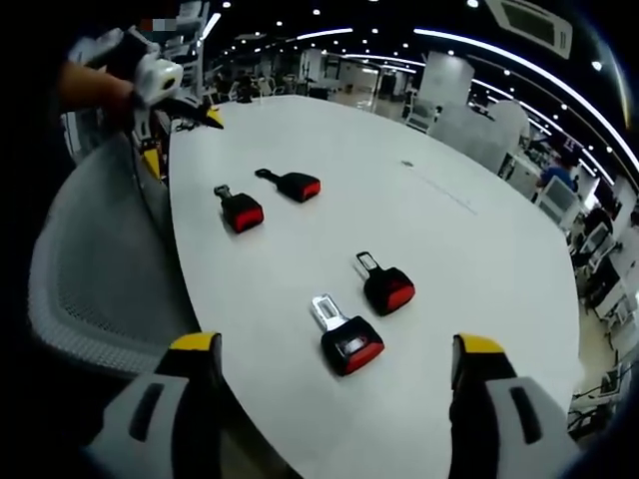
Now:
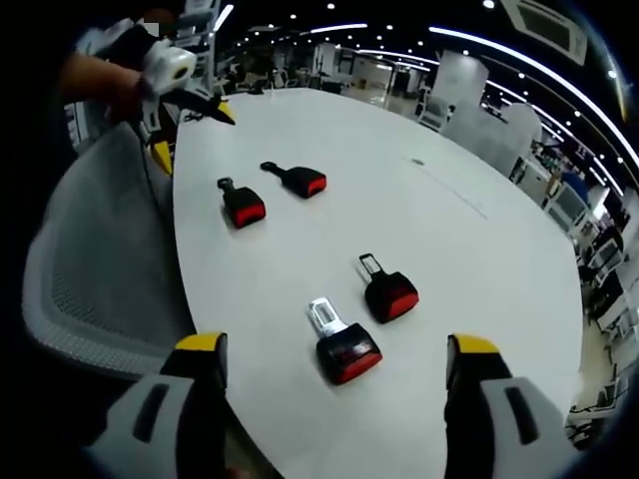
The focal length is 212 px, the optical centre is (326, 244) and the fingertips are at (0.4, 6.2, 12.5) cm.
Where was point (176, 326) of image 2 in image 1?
[179, 325]
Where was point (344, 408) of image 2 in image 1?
[350, 399]
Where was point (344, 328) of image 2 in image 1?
[347, 321]
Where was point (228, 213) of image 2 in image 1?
[226, 218]
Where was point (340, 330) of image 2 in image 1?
[343, 324]
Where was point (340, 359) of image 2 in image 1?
[344, 351]
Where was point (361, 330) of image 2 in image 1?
[364, 323]
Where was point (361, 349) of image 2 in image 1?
[365, 340]
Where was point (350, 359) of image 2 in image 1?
[354, 350]
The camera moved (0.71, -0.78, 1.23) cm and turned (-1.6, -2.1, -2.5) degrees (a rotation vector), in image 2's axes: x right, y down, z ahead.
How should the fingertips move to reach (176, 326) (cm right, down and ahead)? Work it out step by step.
In image 1: (179, 325)
Lens distortion: too large to triangulate
Depth by eye ≈ 18.4 cm
Right of the camera ≈ -17.2 cm
Down from the camera ≈ 9.5 cm
Offset = (right, down, depth) - fingertips = (-17.2, 9.5, 18.4) - (0.4, 6.2, 12.5) = (-17.6, 3.3, 5.9) cm
Is that point where the fingertips would close? no
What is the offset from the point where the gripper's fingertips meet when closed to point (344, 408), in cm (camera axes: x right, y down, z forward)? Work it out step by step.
In image 1: (350, 399)
Lens distortion: too large to triangulate
Depth by eye ≈ 15.1 cm
Right of the camera ≈ 1.7 cm
Down from the camera ≈ 15.2 cm
Offset = (right, down, depth) - fingertips = (1.7, 15.2, 15.1) - (0.4, 6.2, 12.5) = (1.3, 9.0, 2.6) cm
Is that point where the fingertips would close? no
